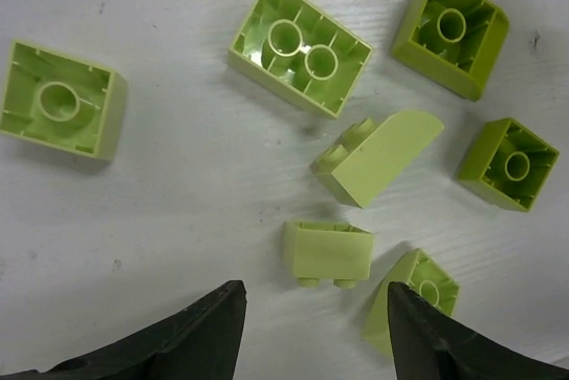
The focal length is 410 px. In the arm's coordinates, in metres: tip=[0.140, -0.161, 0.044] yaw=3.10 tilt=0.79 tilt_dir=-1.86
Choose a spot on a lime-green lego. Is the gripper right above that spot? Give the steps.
Lime-green lego: pixel (64, 103)
Where the gripper would land: (315, 283)
Offset right in the image ≈ -0.088 m
Offset up in the image ≈ 0.068 m
Image right, in the arm's axes = (cos(yaw), sin(yaw)) = (cos(3.10), sin(3.10)) = (-0.999, 0.042)
Image up, in the arm's axes = (-sin(yaw), cos(yaw)) = (-0.042, -0.999)
Move = offset right * image right + offset up * image up = -0.088 * (-0.999, 0.042) + 0.068 * (-0.042, -0.999) = (0.085, -0.072) m
New position = tip + move = (0.140, -0.161) + (0.085, -0.072) = (0.225, -0.233) m
Length of the move = sqrt(0.085^2 + (-0.072)^2) = 0.111 m
Lined up (within 0.02 m)? 0.111 >= 0.02, so no
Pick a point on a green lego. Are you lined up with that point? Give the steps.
Green lego: pixel (289, 47)
Where the gripper would land: (315, 283)
Offset right in the image ≈ -0.007 m
Offset up in the image ≈ 0.092 m
Image right, in the arm's axes = (cos(yaw), sin(yaw)) = (cos(3.10), sin(3.10)) = (-0.999, 0.042)
Image up, in the arm's axes = (-sin(yaw), cos(yaw)) = (-0.042, -0.999)
Move = offset right * image right + offset up * image up = -0.007 * (-0.999, 0.042) + 0.092 * (-0.042, -0.999) = (0.003, -0.092) m
New position = tip + move = (0.140, -0.161) + (0.003, -0.092) = (0.143, -0.253) m
Length of the move = sqrt(0.003^2 + (-0.092)^2) = 0.092 m
Lined up (within 0.02 m)? 0.092 >= 0.02, so no
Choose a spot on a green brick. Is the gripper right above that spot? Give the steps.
Green brick: pixel (508, 163)
Where the gripper would land: (315, 283)
Offset right in the image ≈ 0.096 m
Offset up in the image ≈ 0.048 m
Image right, in the arm's axes = (cos(yaw), sin(yaw)) = (cos(3.10), sin(3.10)) = (-0.999, 0.042)
Image up, in the arm's axes = (-sin(yaw), cos(yaw)) = (-0.042, -0.999)
Move = offset right * image right + offset up * image up = 0.096 * (-0.999, 0.042) + 0.048 * (-0.042, -0.999) = (-0.098, -0.044) m
New position = tip + move = (0.140, -0.161) + (-0.098, -0.044) = (0.042, -0.205) m
Length of the move = sqrt((-0.098)^2 + (-0.044)^2) = 0.107 m
Lined up (within 0.02 m)? 0.107 >= 0.02, so no
